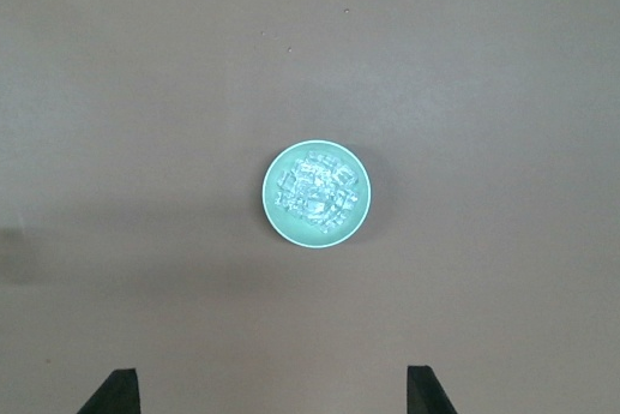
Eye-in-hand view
[request] Teleop here, how wide is the bowl so I can set the jaws?
[reply] Probably around 0.137 meters.
[request] i need the depth for the bowl
[reply] 0.602 meters from the camera.
